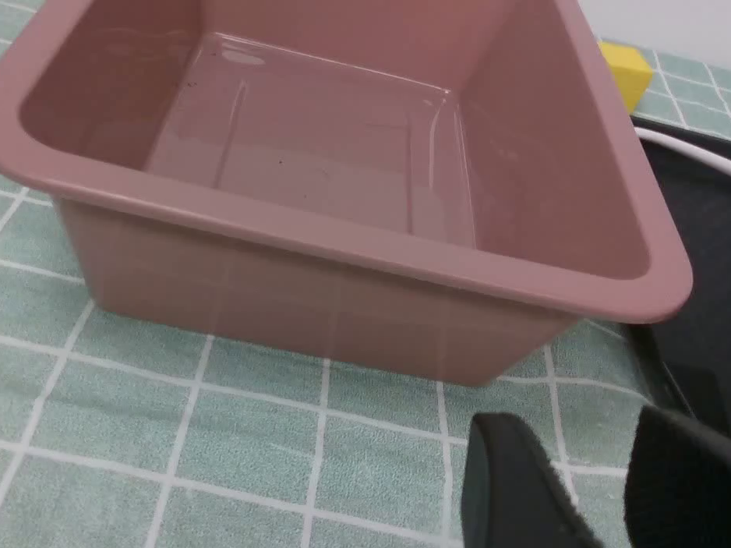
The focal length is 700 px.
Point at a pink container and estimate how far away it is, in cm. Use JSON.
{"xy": [346, 176], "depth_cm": 39.3}
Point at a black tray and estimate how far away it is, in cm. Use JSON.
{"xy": [724, 349], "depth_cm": 35.2}
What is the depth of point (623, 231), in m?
0.25
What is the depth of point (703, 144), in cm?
48.7
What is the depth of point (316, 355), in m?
0.30
